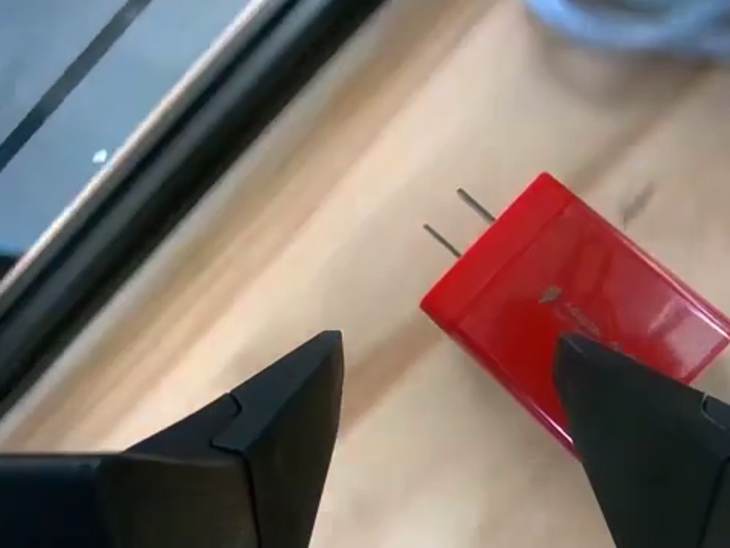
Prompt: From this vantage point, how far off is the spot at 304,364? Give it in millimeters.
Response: 89 mm

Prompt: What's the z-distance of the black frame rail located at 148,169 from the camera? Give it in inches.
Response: 6.3 in

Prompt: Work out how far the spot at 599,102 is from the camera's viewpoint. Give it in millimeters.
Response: 120 mm

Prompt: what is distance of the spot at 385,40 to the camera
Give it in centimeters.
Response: 14.3 cm

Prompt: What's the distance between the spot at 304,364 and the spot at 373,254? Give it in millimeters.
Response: 54 mm

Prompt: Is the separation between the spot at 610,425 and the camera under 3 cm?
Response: no

